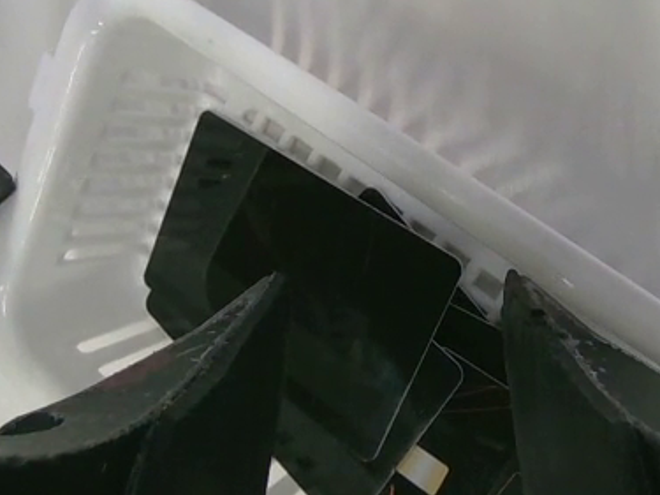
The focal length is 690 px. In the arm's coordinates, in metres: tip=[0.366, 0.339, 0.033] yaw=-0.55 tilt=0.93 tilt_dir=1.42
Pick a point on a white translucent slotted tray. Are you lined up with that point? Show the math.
White translucent slotted tray: pixel (141, 60)
Going straight down, the gripper lands at: (403, 289)
Error right in the picture ≈ -0.065 m
Error up in the picture ≈ 0.053 m
Picture right, in the arm's axes = (cos(yaw), sin(yaw)) = (cos(-0.55), sin(-0.55)) = (0.853, -0.523)
Picture up, in the arm's axes = (-sin(yaw), cos(yaw)) = (0.523, 0.853)
Move = error right × picture right + error up × picture up = -0.065 × (0.853, -0.523) + 0.053 × (0.523, 0.853) = (-0.028, 0.079) m
Target = tip + move = (0.366, 0.339) + (-0.028, 0.079) = (0.338, 0.418) m
Length of the move = √((-0.028)² + 0.079²) = 0.084 m
Lined up (within 0.02 m)? 0.084 ≥ 0.02, so no
